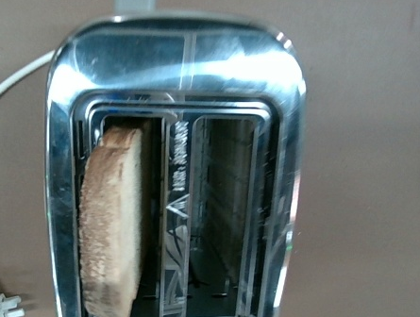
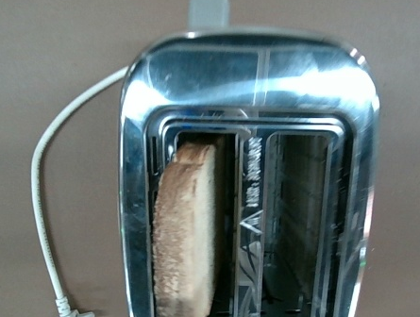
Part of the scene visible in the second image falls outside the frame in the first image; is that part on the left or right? left
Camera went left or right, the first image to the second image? left
